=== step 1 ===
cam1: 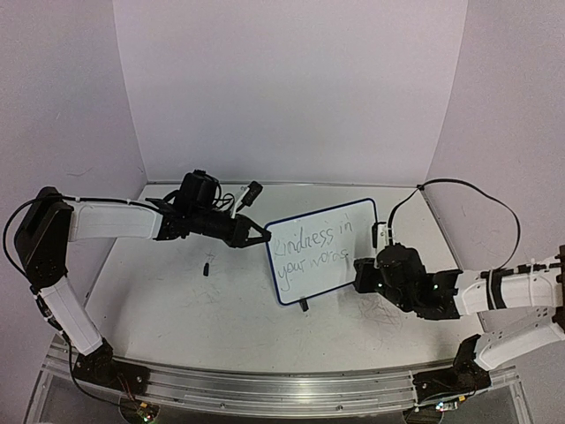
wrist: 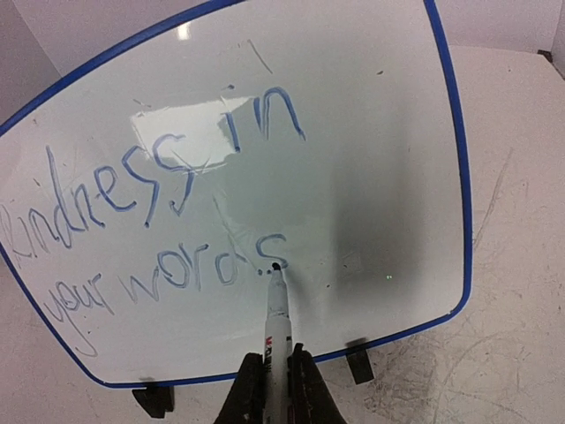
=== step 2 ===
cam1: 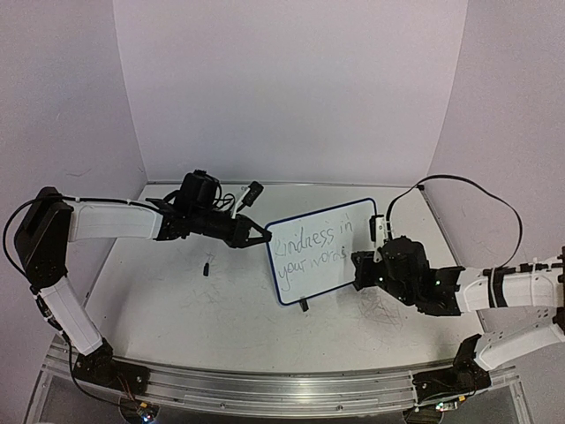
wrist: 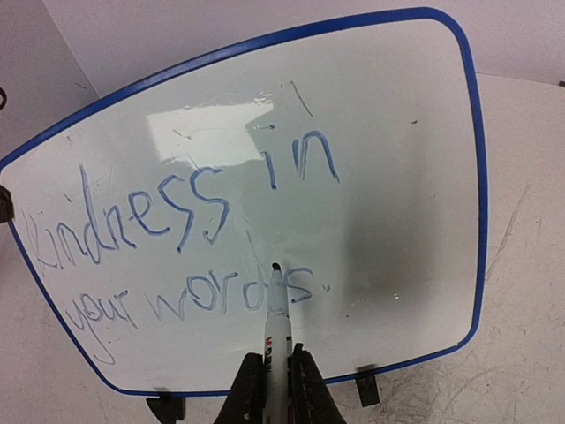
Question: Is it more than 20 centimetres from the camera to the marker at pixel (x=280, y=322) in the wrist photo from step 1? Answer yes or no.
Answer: No

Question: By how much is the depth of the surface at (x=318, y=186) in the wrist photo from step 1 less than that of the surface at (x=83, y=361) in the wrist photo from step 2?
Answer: 11.8 centimetres

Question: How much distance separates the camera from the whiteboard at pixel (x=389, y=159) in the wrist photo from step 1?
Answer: 13.6 centimetres

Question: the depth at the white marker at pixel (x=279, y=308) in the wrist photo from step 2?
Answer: 11.4 centimetres

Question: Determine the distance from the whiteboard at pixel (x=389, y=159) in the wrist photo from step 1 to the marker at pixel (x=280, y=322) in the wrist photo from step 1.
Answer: 8.8 centimetres

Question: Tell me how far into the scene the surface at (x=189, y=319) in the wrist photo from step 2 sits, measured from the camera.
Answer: 17.4 centimetres

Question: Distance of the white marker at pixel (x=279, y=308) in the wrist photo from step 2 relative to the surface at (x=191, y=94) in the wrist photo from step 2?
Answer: 10.1 centimetres

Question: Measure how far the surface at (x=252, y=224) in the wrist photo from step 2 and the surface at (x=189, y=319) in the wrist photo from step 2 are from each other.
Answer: 7.7 centimetres

